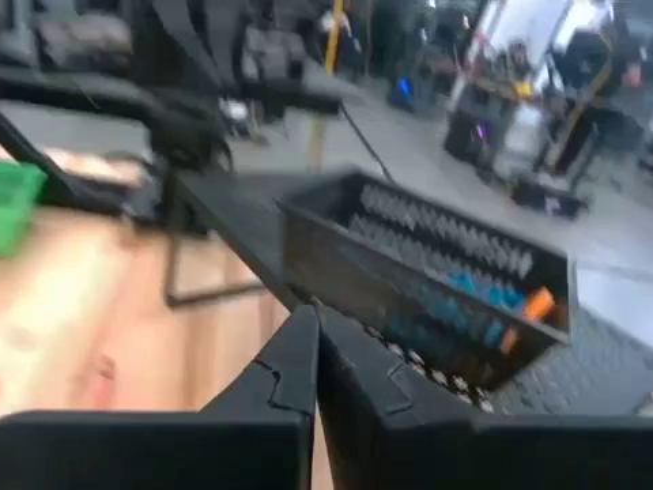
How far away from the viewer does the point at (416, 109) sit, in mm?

5518 mm.

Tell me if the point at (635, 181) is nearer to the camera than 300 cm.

Nope.

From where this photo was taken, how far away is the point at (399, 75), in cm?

557.2 cm.

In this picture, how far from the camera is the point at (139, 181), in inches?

23.4 in.

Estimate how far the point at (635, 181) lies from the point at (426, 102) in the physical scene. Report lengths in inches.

89.9 in.

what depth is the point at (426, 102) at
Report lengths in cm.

543.8 cm.

